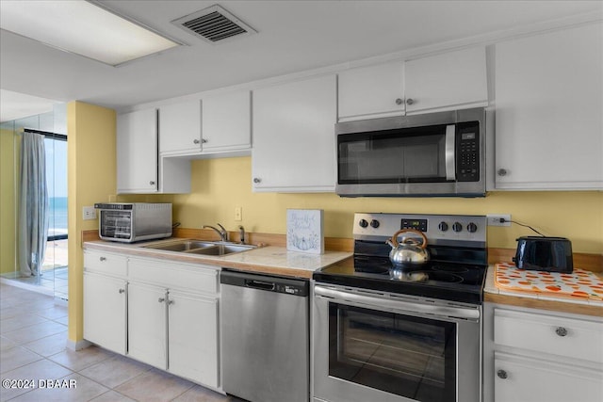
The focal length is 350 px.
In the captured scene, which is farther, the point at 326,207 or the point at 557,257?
the point at 326,207

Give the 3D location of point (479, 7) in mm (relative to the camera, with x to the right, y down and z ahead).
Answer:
(770, -841, 1519)

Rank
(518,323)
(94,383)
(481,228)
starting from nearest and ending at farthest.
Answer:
(518,323)
(481,228)
(94,383)

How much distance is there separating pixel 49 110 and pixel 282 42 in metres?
3.67

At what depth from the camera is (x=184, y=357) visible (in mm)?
2305

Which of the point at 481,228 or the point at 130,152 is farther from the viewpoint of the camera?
the point at 130,152

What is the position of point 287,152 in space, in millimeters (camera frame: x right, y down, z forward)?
(-90, -324, 2316)

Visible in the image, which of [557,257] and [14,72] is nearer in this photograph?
[557,257]

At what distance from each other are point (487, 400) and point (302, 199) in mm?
1624

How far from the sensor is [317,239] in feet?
7.70

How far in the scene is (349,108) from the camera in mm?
2109

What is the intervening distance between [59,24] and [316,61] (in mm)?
1340

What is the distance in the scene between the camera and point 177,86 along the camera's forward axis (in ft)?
8.34

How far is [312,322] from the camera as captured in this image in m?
1.85

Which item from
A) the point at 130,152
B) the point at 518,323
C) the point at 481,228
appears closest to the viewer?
the point at 518,323

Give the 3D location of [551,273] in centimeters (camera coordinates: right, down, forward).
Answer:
(122, 35, 170)

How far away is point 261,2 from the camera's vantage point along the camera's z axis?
1477mm

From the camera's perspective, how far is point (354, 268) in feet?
6.23

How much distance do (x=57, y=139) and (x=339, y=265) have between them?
14.5ft

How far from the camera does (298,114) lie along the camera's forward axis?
2271 mm

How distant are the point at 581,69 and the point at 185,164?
9.14 feet

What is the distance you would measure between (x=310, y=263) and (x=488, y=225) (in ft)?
3.46

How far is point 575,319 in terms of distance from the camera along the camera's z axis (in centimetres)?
134
